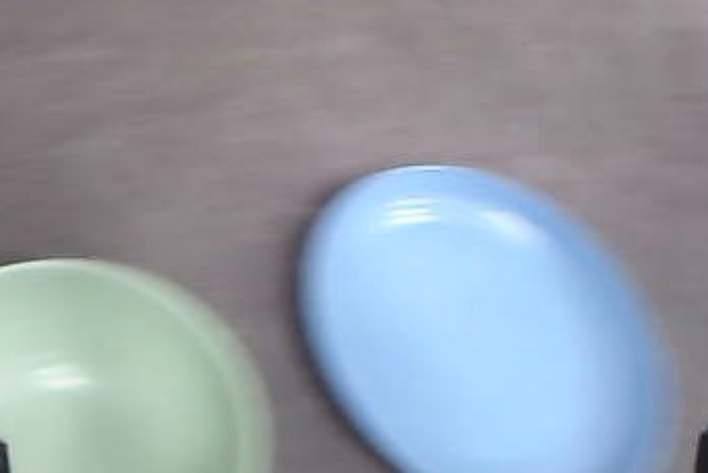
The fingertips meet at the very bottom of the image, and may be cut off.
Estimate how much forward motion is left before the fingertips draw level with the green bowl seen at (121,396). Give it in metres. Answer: about 0.242 m
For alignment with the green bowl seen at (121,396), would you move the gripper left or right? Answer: left
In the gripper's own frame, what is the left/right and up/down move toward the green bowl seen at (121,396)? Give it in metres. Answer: left: 0.101 m; down: 0.132 m
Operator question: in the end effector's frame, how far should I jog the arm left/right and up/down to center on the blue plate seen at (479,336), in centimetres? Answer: right: 6.4 cm; down: 15.3 cm
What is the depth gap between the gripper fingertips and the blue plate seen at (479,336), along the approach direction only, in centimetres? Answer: about 33.8 cm
